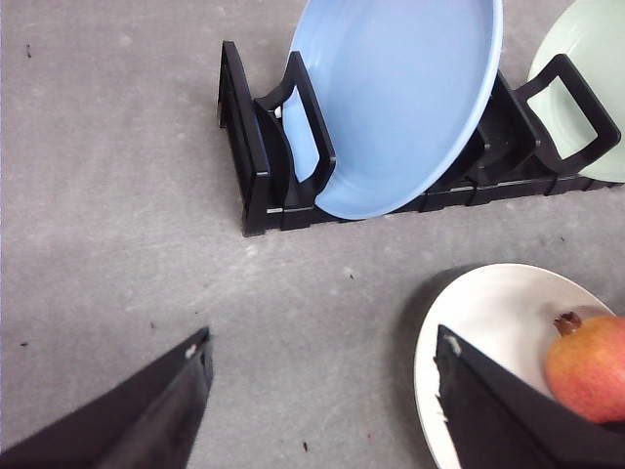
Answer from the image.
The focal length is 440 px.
The surface at (519, 357) appears at a camera distance of 345 mm.
As the crow flies, the surface at (462, 169) to the surface at (503, 188) is 60 mm.
For the surface at (295, 187) versus the surface at (42, 387), closer to the camera is the surface at (42, 387).
